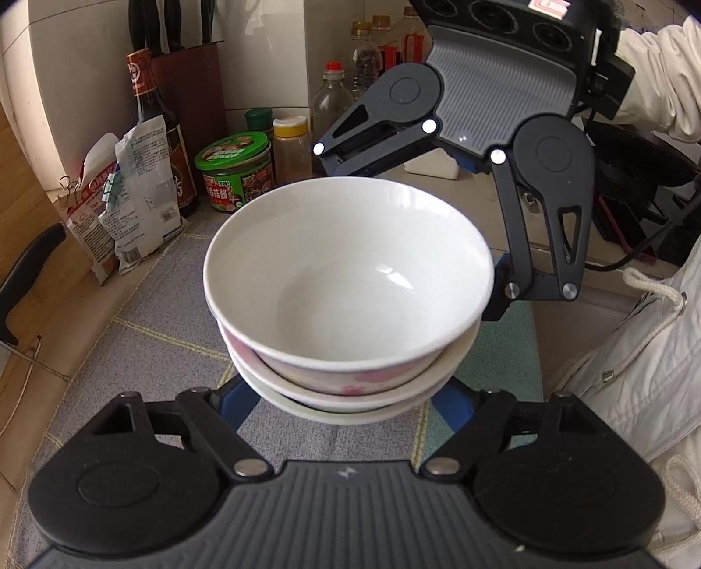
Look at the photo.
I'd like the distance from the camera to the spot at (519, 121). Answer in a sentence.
Measured from the camera, the spot at (519, 121) is 0.116 m away.
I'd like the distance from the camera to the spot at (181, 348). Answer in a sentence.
Measured from the camera, the spot at (181, 348) is 0.263 m away.
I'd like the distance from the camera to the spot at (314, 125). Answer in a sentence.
Measured from the camera, the spot at (314, 125) is 0.417 m away.
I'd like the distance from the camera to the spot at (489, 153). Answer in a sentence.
Measured from the camera, the spot at (489, 153) is 0.127 m away.
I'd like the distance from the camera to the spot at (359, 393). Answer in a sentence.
Measured from the camera, the spot at (359, 393) is 0.088 m away.
